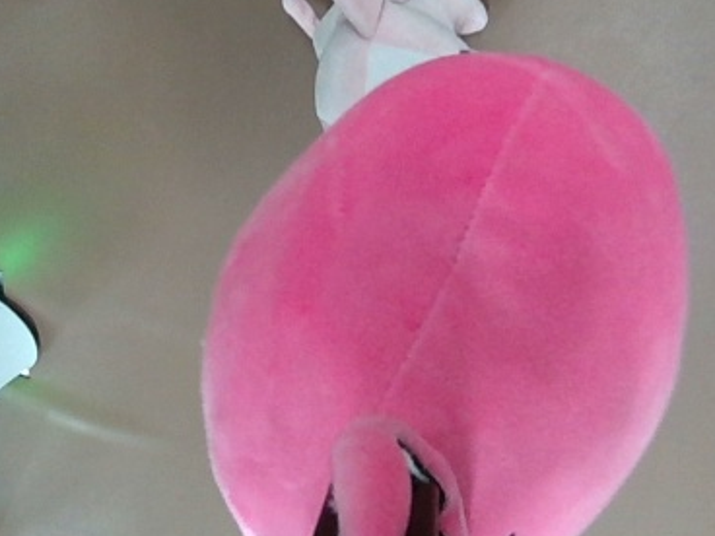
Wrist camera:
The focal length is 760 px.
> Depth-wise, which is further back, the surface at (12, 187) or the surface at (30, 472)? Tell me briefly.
I think the surface at (30, 472).
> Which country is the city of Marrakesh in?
Marrakesh is in Morocco.
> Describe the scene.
A large, bright pink plush object fills much of the view, above a plain brownish surface. Behind it at the top is a pale pink and white soft toy, partly hidden. At the left edge there is part of a white and dark object, with a green glow on the surface near it.
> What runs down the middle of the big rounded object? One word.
Seam
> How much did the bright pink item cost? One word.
Unknown
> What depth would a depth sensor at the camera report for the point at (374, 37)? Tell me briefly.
Maybe 39.0 cm.
